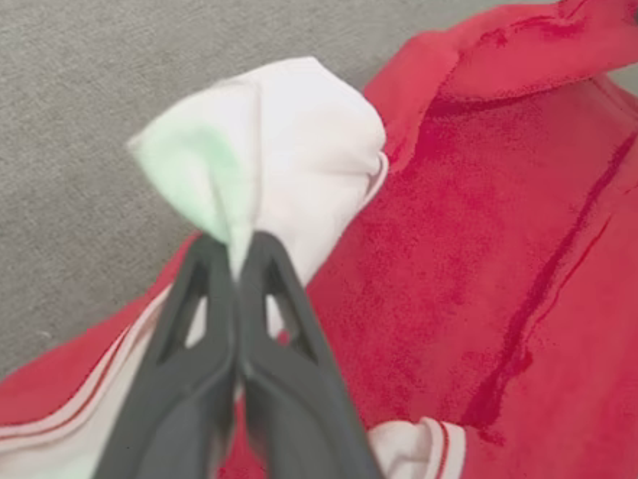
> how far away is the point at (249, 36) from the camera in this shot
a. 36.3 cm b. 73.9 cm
a
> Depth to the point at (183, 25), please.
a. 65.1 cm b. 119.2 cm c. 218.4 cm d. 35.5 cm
d
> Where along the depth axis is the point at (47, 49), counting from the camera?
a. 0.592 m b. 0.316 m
b
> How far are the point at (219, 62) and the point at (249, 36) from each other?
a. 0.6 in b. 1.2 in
b
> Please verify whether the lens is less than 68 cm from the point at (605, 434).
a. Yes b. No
a
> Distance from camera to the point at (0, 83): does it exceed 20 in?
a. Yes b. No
b
